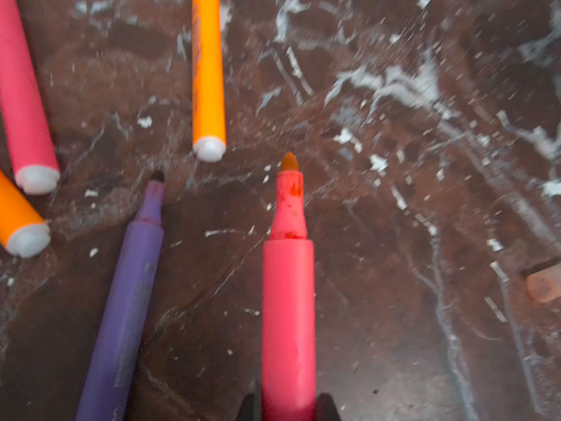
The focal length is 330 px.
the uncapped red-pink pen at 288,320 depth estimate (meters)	0.088
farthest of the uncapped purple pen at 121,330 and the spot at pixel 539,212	spot at pixel 539,212
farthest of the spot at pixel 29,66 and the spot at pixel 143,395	spot at pixel 29,66
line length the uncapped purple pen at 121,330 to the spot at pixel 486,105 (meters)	0.252
